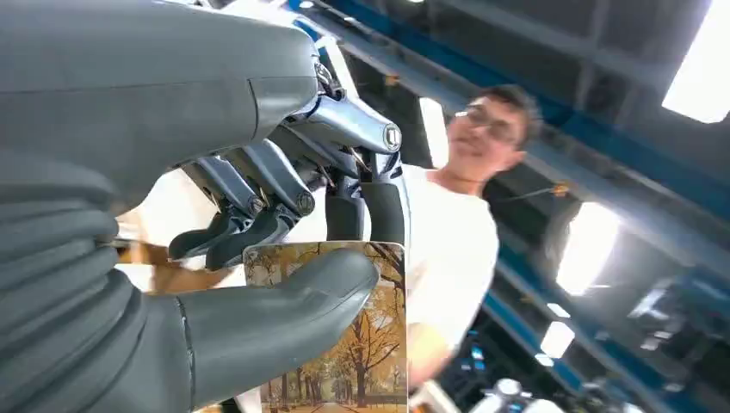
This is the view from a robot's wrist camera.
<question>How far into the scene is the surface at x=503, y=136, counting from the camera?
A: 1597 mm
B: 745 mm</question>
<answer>B: 745 mm</answer>
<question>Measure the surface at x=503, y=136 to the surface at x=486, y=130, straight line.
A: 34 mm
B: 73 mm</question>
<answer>A: 34 mm</answer>
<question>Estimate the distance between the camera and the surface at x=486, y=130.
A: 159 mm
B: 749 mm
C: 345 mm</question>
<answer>B: 749 mm</answer>
